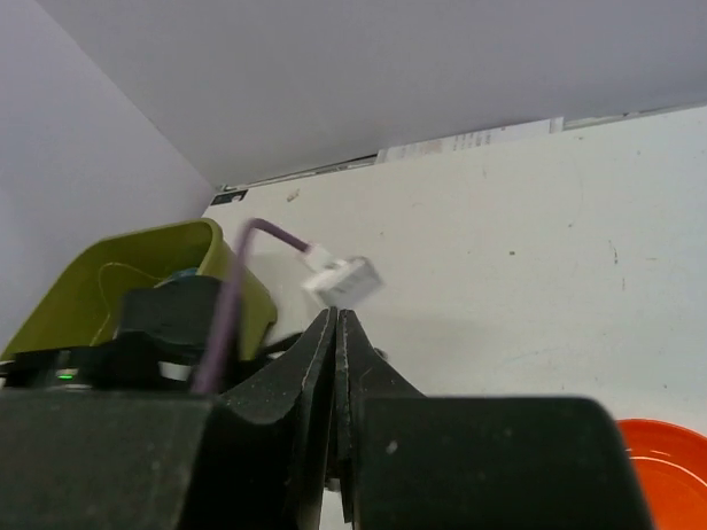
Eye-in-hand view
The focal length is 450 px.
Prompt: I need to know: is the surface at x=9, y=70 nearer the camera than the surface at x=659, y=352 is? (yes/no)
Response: No.

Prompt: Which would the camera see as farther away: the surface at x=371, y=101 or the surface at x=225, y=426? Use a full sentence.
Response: Of the surface at x=371, y=101 and the surface at x=225, y=426, the camera is farther from the surface at x=371, y=101.

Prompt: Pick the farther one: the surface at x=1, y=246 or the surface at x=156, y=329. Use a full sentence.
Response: Seen from the camera, of the surface at x=1, y=246 and the surface at x=156, y=329 the further one is the surface at x=1, y=246.

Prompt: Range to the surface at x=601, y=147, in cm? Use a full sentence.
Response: As far as I can tell, the surface at x=601, y=147 is 57.9 cm from the camera.

